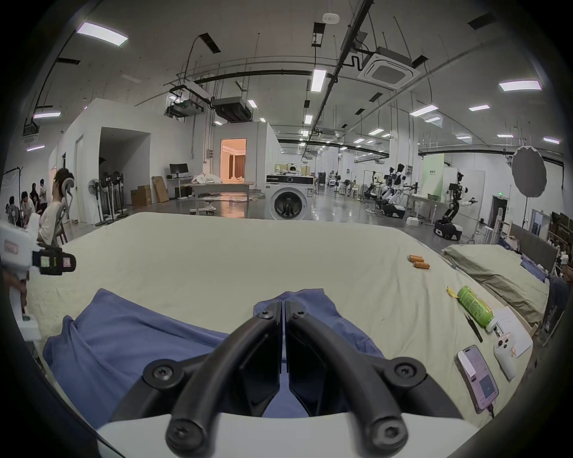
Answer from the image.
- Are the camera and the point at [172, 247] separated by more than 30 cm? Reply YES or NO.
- YES
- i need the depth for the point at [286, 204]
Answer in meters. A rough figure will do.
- 2.28 m
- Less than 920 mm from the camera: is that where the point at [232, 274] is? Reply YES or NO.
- YES
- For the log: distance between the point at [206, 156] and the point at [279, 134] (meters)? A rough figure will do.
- 4.00 m
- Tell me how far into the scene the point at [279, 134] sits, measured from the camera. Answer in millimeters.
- 7911 mm
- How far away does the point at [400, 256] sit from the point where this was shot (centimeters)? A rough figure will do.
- 61 cm
